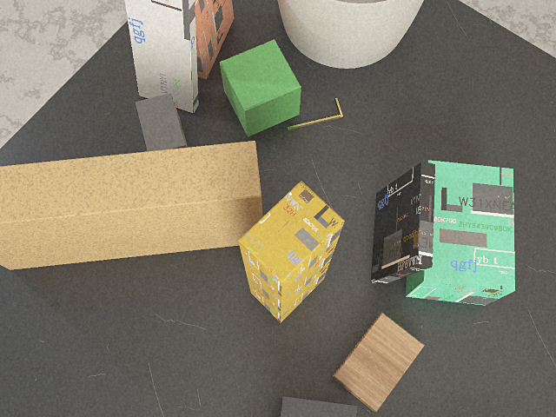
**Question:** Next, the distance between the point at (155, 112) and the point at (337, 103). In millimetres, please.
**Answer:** 159

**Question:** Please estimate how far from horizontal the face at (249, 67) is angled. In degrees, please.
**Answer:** 0

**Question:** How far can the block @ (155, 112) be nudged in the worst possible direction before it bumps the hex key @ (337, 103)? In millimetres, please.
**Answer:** 87

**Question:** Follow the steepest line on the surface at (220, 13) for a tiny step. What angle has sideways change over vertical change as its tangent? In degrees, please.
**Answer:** 0

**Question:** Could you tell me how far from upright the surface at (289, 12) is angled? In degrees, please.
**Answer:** 5

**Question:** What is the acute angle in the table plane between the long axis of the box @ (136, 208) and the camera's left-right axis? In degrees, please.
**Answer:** 6

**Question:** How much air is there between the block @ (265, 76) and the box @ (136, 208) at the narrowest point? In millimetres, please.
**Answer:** 56

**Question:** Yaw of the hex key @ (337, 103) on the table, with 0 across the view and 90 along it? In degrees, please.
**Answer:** 15

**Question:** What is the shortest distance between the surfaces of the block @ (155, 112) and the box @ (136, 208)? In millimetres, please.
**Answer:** 29

